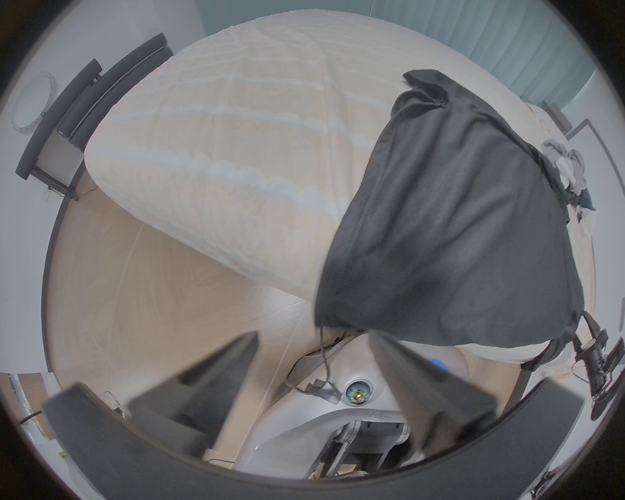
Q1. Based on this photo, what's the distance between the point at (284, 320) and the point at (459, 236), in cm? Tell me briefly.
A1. The estimated distance from the point at (459, 236) to the point at (284, 320) is 49 centimetres.

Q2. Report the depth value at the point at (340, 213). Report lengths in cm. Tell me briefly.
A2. In this image, the depth of the point at (340, 213) is roughly 12 centimetres.

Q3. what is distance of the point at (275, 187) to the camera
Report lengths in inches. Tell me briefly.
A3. Measured from the camera, the point at (275, 187) is 5 inches away.

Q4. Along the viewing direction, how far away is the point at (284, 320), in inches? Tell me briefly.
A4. The point at (284, 320) lies at roughly 20 inches from the camera.

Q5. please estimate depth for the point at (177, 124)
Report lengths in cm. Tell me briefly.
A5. The distance between the lens and the point at (177, 124) is 14 centimetres.

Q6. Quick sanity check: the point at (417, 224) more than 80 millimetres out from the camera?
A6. Yep.

